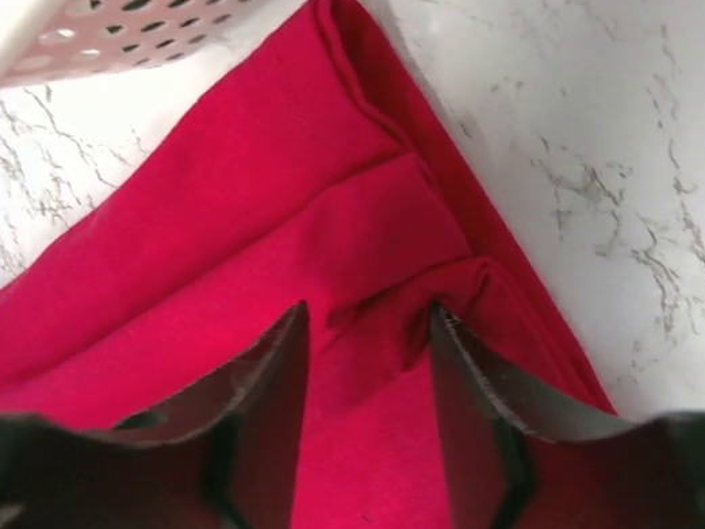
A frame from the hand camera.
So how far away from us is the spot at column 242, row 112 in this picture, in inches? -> It's roughly 6.5 in from the lens.
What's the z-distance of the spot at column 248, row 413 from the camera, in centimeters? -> 8.0 cm, roughly.
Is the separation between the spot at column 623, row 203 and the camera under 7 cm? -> No.
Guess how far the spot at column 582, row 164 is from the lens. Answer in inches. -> That's 4.9 in.
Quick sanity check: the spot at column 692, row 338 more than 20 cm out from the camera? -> No.
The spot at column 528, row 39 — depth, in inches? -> It's 4.9 in away.
